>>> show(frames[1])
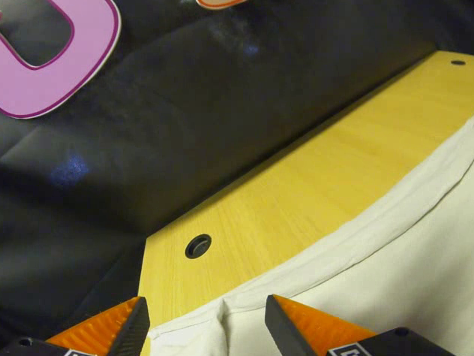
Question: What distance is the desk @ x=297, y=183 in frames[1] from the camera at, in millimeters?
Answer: ~389 mm.

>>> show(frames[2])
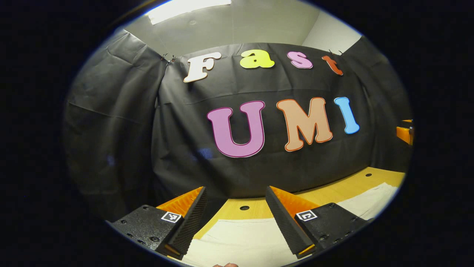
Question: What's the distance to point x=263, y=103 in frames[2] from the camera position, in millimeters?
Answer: ~609 mm.

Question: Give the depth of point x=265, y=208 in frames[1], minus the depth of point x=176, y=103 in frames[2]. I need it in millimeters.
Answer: -277 mm.

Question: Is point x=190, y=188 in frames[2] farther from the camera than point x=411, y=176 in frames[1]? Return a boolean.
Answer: True

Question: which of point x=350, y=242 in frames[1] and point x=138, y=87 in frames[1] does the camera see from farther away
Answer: Point x=138, y=87 in frames[1].

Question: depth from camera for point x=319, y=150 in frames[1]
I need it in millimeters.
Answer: ~433 mm.

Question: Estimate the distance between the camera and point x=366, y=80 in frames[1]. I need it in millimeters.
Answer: ~464 mm.

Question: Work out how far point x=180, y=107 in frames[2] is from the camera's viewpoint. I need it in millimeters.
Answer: ~654 mm.

